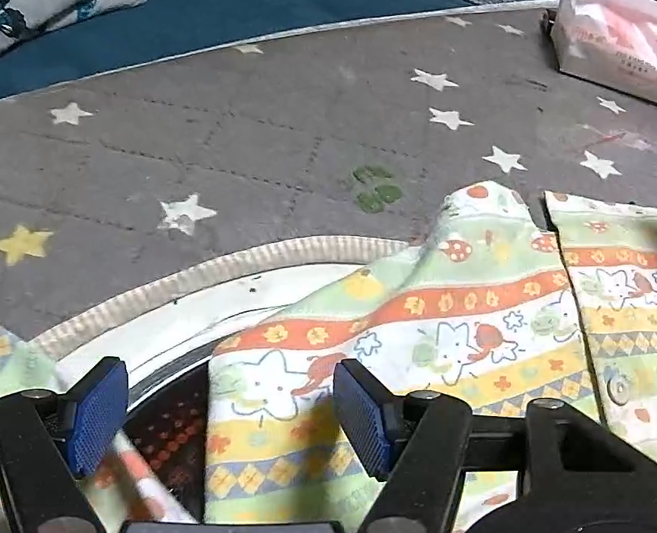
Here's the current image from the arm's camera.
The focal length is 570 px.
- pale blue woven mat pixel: not in the image
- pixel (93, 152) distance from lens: 0.268 m
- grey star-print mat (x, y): (77, 171)
